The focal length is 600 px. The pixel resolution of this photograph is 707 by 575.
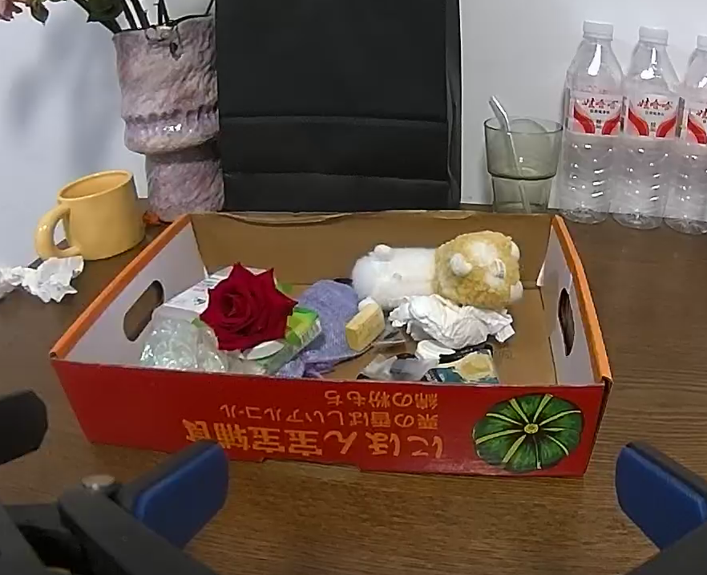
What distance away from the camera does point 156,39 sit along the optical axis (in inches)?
23.27

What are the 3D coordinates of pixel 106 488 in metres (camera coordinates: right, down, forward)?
(-0.042, 0.033, 0.090)

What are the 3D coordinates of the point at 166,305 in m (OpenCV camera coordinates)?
(-0.141, 0.013, 0.435)

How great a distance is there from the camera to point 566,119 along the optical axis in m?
0.592

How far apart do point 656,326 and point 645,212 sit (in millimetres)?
218

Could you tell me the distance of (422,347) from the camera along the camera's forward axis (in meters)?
0.413

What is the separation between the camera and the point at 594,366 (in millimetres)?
298

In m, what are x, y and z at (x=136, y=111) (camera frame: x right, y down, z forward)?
(-0.252, -0.200, 0.634)

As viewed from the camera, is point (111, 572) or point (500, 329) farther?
point (500, 329)

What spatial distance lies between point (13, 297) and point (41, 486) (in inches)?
12.41

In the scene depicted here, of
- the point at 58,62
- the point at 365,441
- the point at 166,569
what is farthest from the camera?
the point at 58,62

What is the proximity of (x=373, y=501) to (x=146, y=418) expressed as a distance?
14.7 cm

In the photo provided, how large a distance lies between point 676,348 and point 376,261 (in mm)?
245

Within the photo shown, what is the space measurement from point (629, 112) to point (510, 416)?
1.375 feet

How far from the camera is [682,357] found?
1.323 feet

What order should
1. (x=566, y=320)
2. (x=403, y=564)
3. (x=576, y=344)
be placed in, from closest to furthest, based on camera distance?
1. (x=403, y=564)
2. (x=576, y=344)
3. (x=566, y=320)

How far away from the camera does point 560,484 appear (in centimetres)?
31.2

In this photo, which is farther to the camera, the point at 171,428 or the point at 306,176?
the point at 306,176

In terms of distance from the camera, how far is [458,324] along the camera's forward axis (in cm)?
40.4

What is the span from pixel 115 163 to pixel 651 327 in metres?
0.748

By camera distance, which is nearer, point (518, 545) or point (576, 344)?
point (518, 545)

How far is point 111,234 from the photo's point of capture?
630mm

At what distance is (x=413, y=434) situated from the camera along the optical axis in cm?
31.2
